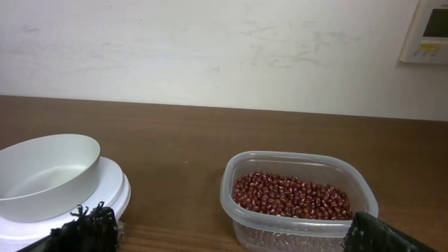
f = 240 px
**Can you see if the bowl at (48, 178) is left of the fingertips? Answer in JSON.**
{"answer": true}

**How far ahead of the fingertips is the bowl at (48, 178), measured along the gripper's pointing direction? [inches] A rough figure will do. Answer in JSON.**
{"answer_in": 7}

